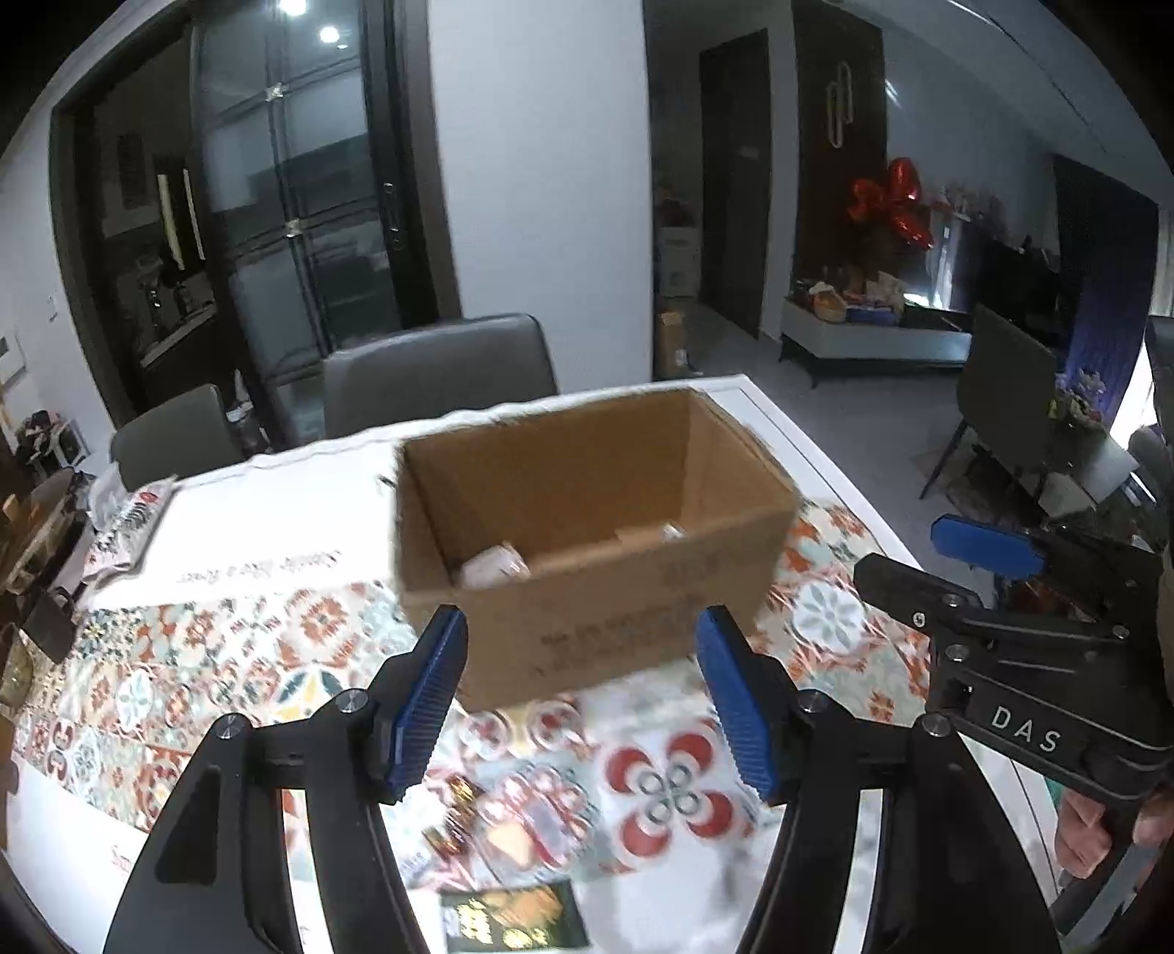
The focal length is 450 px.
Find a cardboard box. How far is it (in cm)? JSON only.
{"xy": [609, 601], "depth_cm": 24.5}
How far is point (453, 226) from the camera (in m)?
1.088
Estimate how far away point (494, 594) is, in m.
0.213
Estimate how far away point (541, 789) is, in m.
0.264
